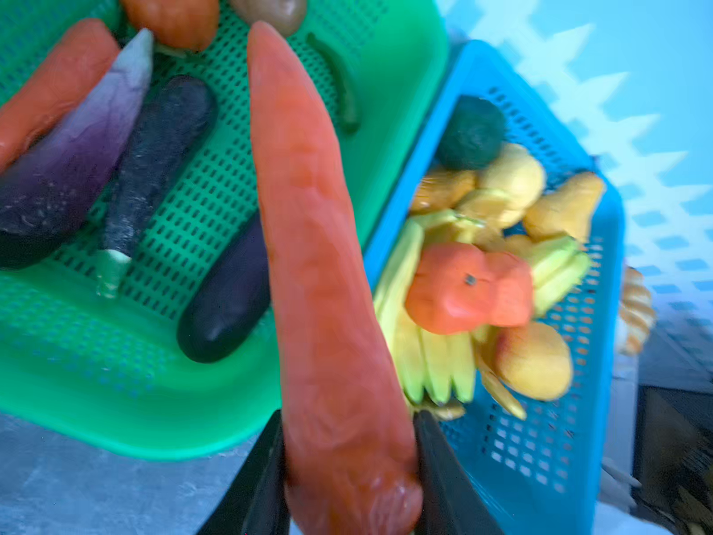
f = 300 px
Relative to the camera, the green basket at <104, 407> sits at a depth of 13.5 cm.
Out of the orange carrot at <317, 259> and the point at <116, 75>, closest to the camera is the orange carrot at <317, 259>.
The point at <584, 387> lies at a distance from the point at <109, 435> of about 35.7 cm.
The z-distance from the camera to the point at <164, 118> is 20.7 cm.
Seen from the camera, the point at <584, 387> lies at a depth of 28.5 cm.
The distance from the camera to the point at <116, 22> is 20.5 cm.
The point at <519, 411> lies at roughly 25.8 cm from the camera.
